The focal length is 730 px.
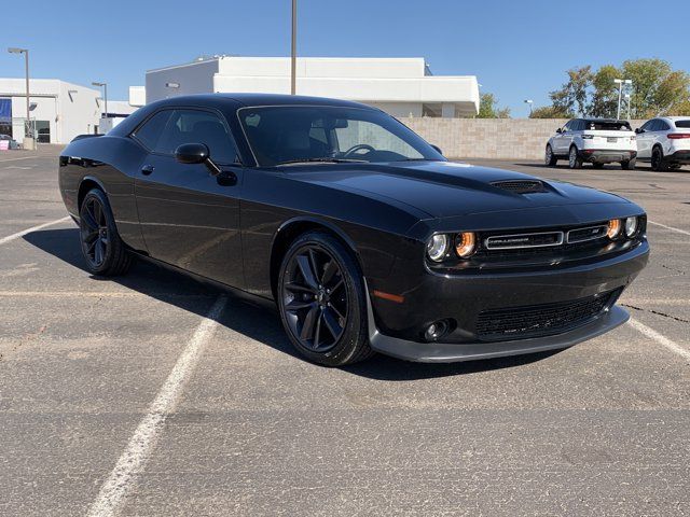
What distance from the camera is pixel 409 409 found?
128 inches

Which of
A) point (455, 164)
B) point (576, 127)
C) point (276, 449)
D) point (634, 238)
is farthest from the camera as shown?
point (576, 127)

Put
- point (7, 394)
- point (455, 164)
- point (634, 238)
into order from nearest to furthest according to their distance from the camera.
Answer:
point (7, 394) < point (634, 238) < point (455, 164)

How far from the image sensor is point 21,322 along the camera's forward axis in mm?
4633

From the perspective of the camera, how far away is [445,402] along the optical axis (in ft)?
11.0

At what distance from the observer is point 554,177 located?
62.2 feet

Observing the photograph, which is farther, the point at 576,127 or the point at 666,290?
the point at 576,127

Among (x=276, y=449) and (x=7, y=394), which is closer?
(x=276, y=449)

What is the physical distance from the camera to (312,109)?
487cm

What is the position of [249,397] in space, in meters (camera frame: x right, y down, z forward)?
(-0.44, 0.65, 3.39)

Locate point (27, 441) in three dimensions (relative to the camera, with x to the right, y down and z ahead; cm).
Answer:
(-126, 73, 290)

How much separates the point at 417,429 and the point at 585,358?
1.43 metres

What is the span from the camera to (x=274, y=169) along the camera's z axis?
4.17m

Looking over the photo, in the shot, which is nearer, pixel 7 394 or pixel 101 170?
pixel 7 394

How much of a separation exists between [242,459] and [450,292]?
1154 millimetres

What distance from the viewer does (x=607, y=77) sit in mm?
75188

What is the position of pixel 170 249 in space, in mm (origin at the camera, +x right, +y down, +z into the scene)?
(-1170, -62, 4910)

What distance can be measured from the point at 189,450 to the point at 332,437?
57 centimetres

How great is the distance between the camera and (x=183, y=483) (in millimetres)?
2582

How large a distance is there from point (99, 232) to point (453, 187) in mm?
3305

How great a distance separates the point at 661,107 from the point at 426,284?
76.3 meters

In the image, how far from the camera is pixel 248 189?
13.6ft

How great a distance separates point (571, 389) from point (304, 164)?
1.95 meters
